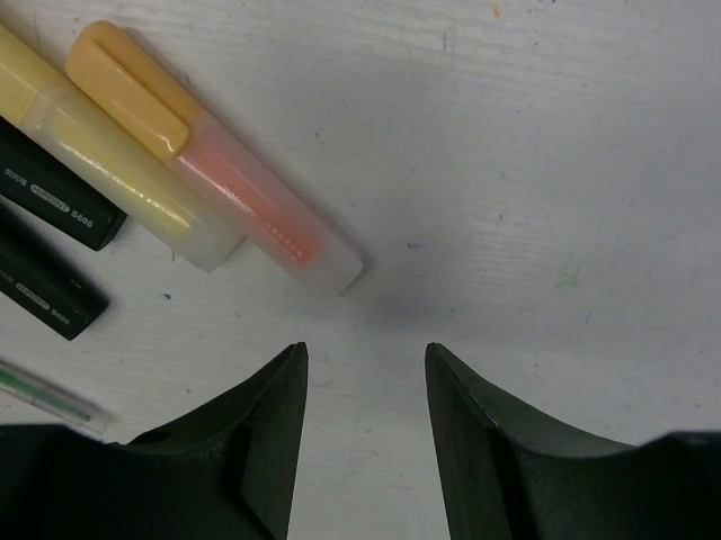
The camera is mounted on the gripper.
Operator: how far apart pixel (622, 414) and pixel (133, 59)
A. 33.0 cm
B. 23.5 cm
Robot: B
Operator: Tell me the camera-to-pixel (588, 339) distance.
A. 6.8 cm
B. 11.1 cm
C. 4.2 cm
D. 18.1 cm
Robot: D
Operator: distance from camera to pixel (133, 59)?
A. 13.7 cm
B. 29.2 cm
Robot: A
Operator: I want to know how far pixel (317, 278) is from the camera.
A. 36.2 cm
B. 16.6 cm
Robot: B
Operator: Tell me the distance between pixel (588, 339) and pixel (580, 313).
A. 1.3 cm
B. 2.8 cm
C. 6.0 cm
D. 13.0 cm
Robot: A
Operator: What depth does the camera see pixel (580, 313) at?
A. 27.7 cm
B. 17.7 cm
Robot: B
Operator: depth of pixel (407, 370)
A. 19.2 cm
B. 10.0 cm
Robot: A
